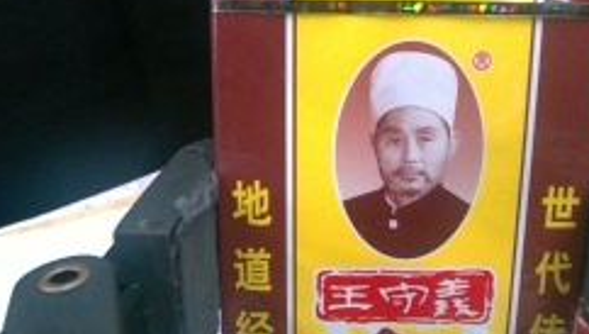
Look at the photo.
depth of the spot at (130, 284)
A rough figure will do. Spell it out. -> Seven centimetres
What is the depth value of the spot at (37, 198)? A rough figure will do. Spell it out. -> One hundred twenty-two centimetres
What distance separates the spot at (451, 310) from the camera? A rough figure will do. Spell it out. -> Nine centimetres
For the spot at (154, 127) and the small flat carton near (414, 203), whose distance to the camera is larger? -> The spot at (154, 127)
